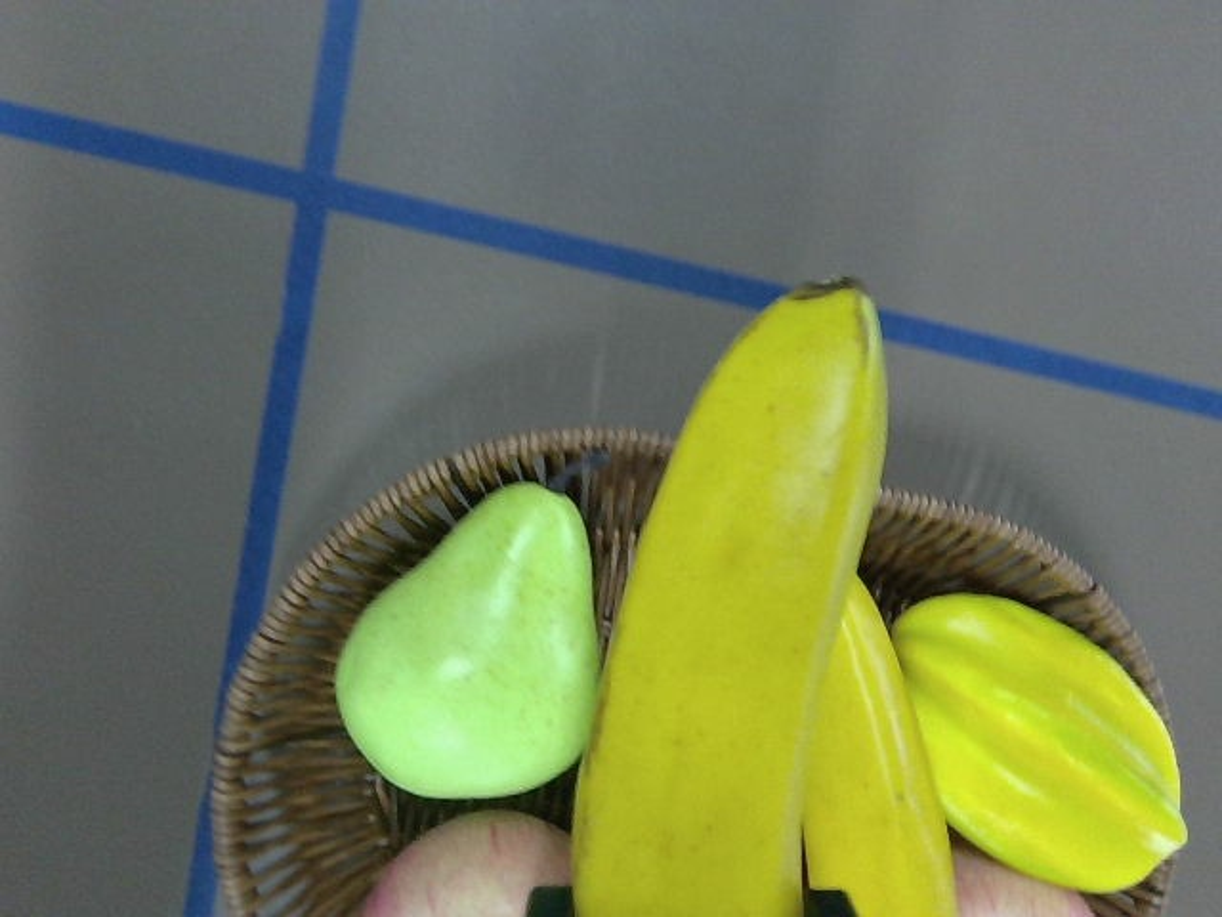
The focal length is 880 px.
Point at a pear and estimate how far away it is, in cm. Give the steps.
Pixel: (468, 660)
Edges: (455, 526), (478, 796)
Size in pixels = √((478 − 455)² + (796 − 526)²) = 271 px
True size ≈ 7.6 cm
Distance from the camera = focal length × true size ÷ size in pixels = 880 × 7.6 ÷ 271 = 24.7 cm
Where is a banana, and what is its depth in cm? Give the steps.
Pixel: (694, 765)
Edges: (627, 582), (836, 620)
Size in pixels = √((836 − 627)² + (620 − 582)²) = 212 px
True size ≈ 3.5 cm
Distance from the camera = focal length × true size ÷ size in pixels = 880 × 3.5 ÷ 212 = 14.5 cm
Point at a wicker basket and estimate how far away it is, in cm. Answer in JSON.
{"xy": [308, 826], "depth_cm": 27.5}
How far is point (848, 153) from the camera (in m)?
0.31
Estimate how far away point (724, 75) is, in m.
0.30
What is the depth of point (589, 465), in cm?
26.6
